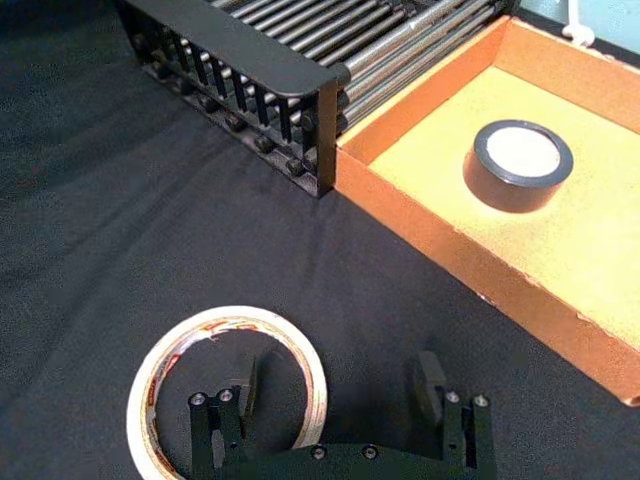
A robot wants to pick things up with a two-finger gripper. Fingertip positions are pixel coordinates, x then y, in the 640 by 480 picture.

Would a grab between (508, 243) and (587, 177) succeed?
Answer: No

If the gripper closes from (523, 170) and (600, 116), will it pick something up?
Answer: No

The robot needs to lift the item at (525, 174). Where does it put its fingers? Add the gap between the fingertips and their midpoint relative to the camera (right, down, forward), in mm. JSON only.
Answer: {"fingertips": [[452, 150], [573, 201]], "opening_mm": 82, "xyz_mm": [124, -47, 258]}

